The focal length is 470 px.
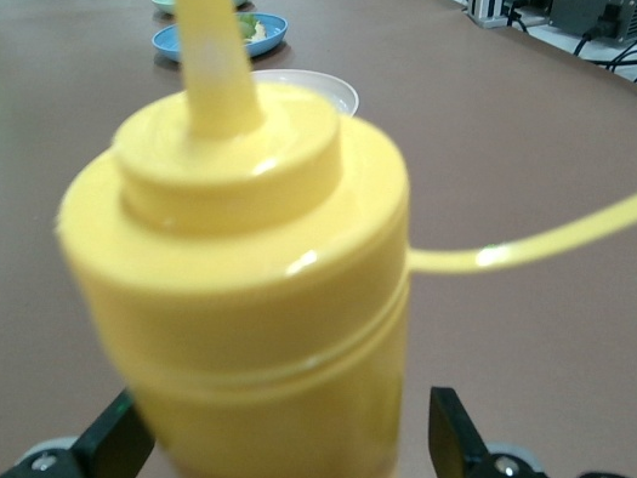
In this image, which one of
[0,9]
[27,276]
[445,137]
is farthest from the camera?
[0,9]

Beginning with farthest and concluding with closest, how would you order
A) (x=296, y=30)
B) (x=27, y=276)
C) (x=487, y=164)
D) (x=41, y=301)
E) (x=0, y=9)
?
1. (x=0, y=9)
2. (x=296, y=30)
3. (x=487, y=164)
4. (x=27, y=276)
5. (x=41, y=301)

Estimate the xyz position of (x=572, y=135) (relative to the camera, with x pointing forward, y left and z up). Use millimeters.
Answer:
(415, -229, 94)

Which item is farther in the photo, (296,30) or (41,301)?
(296,30)

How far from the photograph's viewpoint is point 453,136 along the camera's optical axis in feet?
1.396

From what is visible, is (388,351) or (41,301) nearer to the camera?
(388,351)

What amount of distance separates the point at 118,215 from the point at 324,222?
0.035 metres

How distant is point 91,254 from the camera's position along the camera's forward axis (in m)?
0.074

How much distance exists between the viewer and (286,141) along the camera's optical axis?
0.080 meters

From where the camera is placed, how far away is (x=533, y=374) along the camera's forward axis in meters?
0.230

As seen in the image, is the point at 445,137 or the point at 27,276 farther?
the point at 445,137

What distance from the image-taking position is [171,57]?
2.091 ft

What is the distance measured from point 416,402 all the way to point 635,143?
1.073ft

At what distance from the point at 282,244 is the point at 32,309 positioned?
27.9 centimetres

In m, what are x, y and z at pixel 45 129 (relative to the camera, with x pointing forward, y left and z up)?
(0.509, 0.297, 0.120)

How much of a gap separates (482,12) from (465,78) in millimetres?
259

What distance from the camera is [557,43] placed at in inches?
25.14

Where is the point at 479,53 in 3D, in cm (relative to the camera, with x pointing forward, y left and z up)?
(60.1, -21.1, 24.2)

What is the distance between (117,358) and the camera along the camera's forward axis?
87 millimetres

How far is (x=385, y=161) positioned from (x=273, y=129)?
36 millimetres

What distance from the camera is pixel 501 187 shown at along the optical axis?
35.6cm

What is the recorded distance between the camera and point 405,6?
81.4 cm

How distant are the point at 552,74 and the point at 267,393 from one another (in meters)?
0.567
